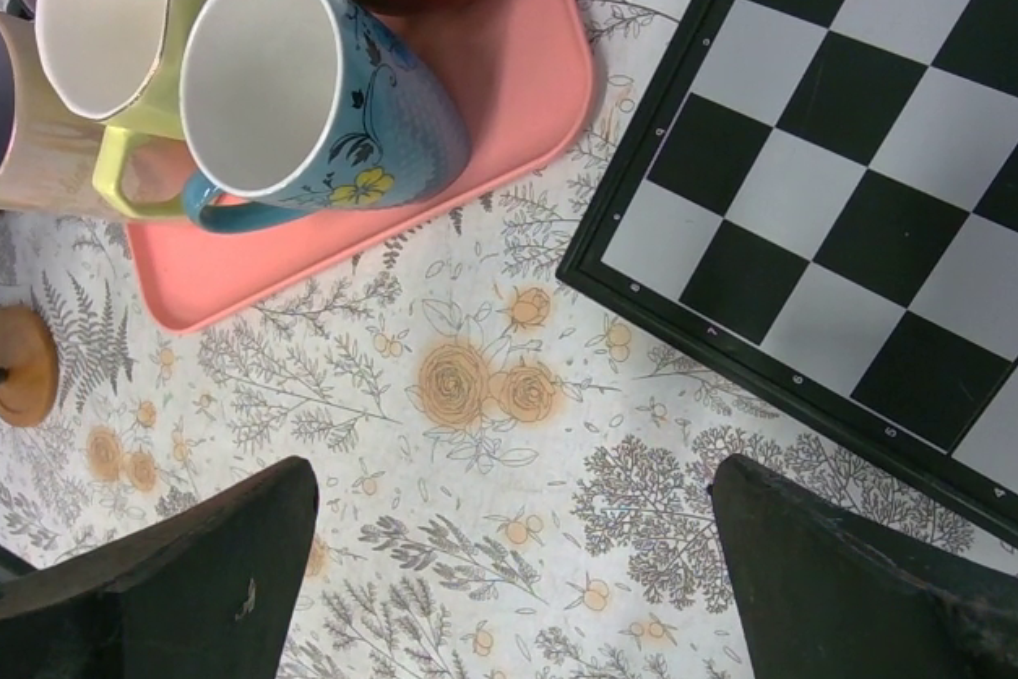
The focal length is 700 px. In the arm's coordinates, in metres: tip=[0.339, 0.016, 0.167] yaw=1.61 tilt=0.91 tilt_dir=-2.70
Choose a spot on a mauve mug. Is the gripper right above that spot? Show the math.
Mauve mug: at (17, 130)
Where the gripper would land: (696, 405)
Error right in the image ≈ -0.260 m
Error up in the image ≈ 0.117 m
Image right, in the arm's axes = (cos(yaw), sin(yaw)) = (cos(1.61), sin(1.61)) = (-0.039, 0.999)
Image up, in the arm's axes = (-sin(yaw), cos(yaw)) = (-0.999, -0.039)
Move = error right × image right + error up × image up = -0.260 × (-0.039, 0.999) + 0.117 × (-0.999, -0.039) = (-0.107, -0.264) m
Target = tip + move = (0.339, 0.016) + (-0.107, -0.264) = (0.232, -0.248) m
Distance to move = √((-0.107)² + (-0.264)²) = 0.285 m
Lined up (within 0.02 m)? 0.285 ≥ 0.02, so no
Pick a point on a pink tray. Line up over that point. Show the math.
Pink tray: at (504, 49)
Where the gripper would land: (696, 405)
Error right in the image ≈ -0.087 m
Error up in the image ≈ 0.160 m
Image right, in the arm's axes = (cos(yaw), sin(yaw)) = (cos(1.61), sin(1.61)) = (-0.039, 0.999)
Image up, in the arm's axes = (-sin(yaw), cos(yaw)) = (-0.999, -0.039)
Move = error right × image right + error up × image up = -0.087 × (-0.039, 0.999) + 0.160 × (-0.999, -0.039) = (-0.156, -0.093) m
Target = tip + move = (0.339, 0.016) + (-0.156, -0.093) = (0.183, -0.077) m
Distance to move = √((-0.156)² + (-0.093)²) = 0.182 m
Lined up already (within 0.02 m)? 0.182 ≥ 0.02, so no
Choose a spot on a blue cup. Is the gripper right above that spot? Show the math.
Blue cup: at (284, 86)
Where the gripper would land: (696, 405)
Error right in the image ≈ -0.146 m
Error up in the image ≈ 0.130 m
Image right, in the arm's axes = (cos(yaw), sin(yaw)) = (cos(1.61), sin(1.61)) = (-0.039, 0.999)
Image up, in the arm's axes = (-sin(yaw), cos(yaw)) = (-0.999, -0.039)
Move = error right × image right + error up × image up = -0.146 × (-0.039, 0.999) + 0.130 × (-0.999, -0.039) = (-0.124, -0.151) m
Target = tip + move = (0.339, 0.016) + (-0.124, -0.151) = (0.215, -0.135) m
Distance to move = √((-0.124)² + (-0.151)²) = 0.195 m
Lined up (within 0.02 m)? 0.195 ≥ 0.02, so no
